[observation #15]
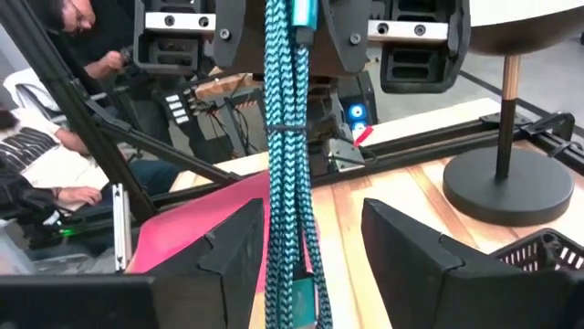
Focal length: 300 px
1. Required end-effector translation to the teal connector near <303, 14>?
0.6 cm to the left, then 6.7 cm up, then 1.5 cm forward
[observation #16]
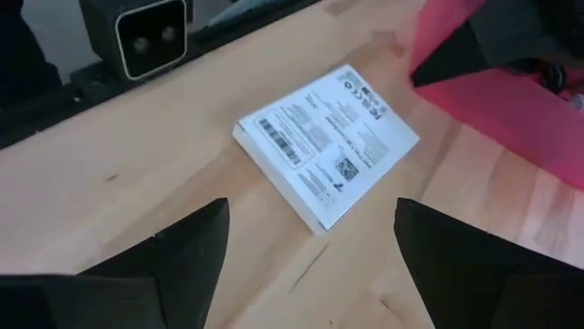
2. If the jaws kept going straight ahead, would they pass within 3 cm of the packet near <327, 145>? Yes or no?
yes
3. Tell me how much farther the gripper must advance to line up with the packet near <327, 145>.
about 9.0 cm
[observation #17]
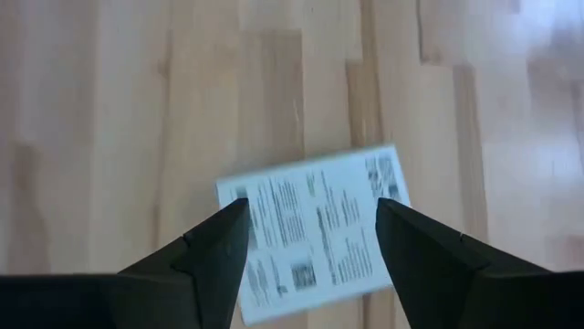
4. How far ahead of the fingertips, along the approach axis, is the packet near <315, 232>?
about 5.9 cm
